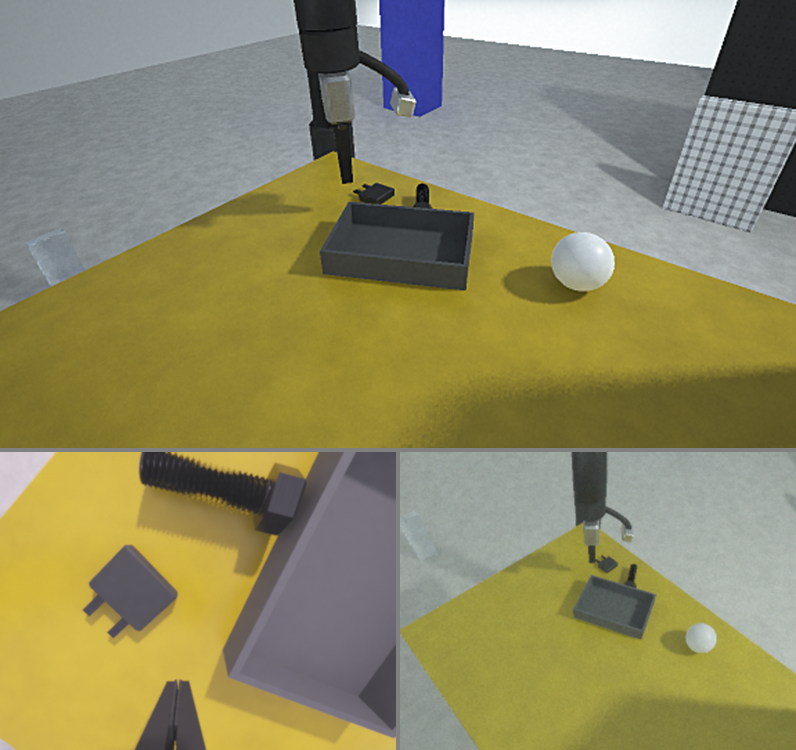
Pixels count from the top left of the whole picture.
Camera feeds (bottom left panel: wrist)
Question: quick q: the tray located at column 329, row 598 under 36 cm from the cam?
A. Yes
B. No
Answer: A

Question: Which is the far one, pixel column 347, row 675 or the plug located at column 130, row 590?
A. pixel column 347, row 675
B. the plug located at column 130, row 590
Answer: A

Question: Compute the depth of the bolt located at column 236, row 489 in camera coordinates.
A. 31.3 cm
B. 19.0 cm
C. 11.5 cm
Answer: C

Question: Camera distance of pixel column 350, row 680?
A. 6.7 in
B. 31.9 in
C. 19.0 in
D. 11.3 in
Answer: A

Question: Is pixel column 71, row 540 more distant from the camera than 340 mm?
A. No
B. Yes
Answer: A

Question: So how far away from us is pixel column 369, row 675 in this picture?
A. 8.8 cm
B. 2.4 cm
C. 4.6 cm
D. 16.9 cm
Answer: D

